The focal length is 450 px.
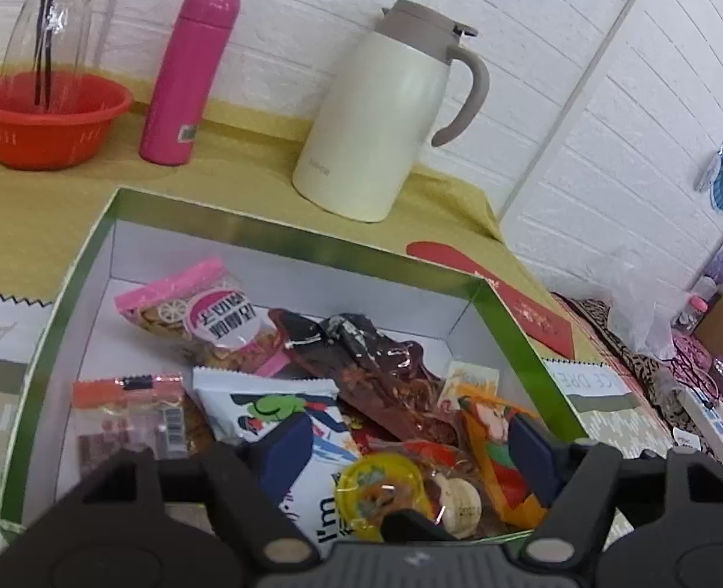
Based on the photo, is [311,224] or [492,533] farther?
[311,224]

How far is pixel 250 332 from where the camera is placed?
0.739ft

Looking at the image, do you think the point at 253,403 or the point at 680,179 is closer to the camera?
the point at 253,403

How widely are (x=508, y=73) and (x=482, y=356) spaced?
1.503 feet

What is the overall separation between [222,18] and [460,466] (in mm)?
438

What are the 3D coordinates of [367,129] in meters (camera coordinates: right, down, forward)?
(0.003, -0.178, 0.462)

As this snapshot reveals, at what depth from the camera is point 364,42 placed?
1.446 ft

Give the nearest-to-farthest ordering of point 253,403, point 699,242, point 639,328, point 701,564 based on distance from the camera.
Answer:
point 701,564 → point 253,403 → point 639,328 → point 699,242

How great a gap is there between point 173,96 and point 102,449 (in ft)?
1.21

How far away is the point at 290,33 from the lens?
0.47 m

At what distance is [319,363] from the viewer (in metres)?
0.25

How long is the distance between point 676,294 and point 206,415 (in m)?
1.35

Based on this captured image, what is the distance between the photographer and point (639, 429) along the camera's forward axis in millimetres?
390

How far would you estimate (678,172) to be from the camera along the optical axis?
784 millimetres

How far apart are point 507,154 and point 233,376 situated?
600 millimetres

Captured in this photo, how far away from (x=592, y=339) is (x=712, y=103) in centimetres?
60.6

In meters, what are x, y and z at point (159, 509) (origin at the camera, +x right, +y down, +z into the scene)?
(-0.039, 0.039, 0.070)

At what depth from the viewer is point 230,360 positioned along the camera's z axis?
0.22 m

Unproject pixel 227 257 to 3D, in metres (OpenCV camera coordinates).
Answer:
(-0.087, -0.024, 0.280)

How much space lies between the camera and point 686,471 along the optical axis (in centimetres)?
6.8

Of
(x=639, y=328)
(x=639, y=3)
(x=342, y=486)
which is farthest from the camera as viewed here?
(x=639, y=328)

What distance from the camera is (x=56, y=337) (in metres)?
0.15
